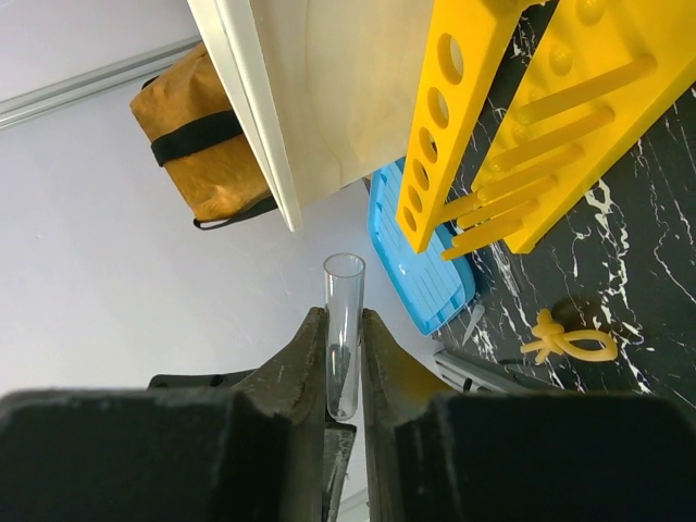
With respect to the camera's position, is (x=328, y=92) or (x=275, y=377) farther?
(x=328, y=92)

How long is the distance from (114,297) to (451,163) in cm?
72.5

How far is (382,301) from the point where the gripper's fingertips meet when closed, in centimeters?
69.5

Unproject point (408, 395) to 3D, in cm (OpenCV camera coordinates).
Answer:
(1.0, 2.3, 7.5)

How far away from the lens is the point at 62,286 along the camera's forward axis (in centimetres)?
75.1

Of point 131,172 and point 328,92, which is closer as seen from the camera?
point 328,92

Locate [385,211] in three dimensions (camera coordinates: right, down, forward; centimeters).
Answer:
(5.5, -8.9, 70.5)

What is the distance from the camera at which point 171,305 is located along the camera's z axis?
78.0 centimetres

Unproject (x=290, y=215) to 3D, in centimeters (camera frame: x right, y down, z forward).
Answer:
(-4.3, -3.5, 30.0)

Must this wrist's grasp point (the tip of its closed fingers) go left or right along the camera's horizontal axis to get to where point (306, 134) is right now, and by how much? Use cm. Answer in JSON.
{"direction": "left", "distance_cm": 2.4}

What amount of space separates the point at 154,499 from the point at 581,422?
3.2 cm

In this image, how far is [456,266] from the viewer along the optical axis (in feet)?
1.596

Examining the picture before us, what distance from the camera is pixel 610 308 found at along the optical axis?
0.299 metres

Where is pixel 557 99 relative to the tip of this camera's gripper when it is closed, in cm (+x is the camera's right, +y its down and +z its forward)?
(8.7, -8.8, 2.6)

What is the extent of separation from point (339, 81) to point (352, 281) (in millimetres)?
135

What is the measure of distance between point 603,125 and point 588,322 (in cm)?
17.1

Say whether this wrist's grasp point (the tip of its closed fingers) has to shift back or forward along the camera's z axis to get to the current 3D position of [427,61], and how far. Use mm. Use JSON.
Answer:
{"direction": "forward", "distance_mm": 58}

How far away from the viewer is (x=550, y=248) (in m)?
0.336

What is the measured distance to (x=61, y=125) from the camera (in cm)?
76.0

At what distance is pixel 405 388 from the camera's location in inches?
3.14

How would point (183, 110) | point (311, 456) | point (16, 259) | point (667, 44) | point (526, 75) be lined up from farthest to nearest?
point (16, 259)
point (183, 110)
point (526, 75)
point (667, 44)
point (311, 456)

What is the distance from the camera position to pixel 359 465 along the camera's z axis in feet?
2.665

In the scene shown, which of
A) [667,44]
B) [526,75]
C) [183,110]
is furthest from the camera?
[183,110]

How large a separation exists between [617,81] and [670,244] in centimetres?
10.3

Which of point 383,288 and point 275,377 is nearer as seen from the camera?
point 275,377

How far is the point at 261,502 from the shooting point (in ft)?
0.165

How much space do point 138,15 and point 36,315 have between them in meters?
0.540
